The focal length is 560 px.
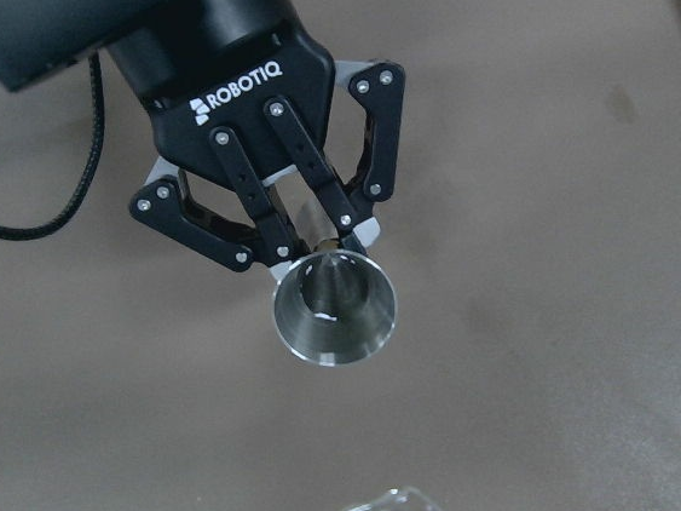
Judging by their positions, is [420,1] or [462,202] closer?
[462,202]

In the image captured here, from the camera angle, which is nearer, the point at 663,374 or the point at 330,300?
the point at 330,300

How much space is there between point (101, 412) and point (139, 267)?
94 mm

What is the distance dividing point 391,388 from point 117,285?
0.19m

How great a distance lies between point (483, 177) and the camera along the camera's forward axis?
0.37 m

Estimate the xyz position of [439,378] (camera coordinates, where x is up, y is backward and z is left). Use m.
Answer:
(-0.075, -0.346, -0.061)

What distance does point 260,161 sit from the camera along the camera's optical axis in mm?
239

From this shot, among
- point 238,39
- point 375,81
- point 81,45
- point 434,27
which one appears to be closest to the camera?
point 81,45

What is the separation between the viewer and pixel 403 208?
36.8cm

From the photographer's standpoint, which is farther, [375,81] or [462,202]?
[462,202]

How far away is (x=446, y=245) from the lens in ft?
1.19

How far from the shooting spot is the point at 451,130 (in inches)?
14.82

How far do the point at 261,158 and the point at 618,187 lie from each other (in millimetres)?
246

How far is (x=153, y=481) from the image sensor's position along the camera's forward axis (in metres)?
0.34

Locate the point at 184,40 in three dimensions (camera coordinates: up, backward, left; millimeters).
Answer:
(79, -203, 57)

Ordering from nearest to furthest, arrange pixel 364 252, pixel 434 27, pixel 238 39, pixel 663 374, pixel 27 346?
pixel 238 39
pixel 364 252
pixel 663 374
pixel 27 346
pixel 434 27

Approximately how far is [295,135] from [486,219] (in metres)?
0.18

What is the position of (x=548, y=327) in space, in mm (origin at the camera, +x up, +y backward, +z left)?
(-44, -348, -128)

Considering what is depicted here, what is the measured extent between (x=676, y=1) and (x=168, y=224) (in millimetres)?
376

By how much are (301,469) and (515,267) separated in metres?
0.18

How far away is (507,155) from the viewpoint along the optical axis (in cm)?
37.0

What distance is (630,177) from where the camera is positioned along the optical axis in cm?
36.3

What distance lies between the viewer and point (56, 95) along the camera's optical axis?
398 mm
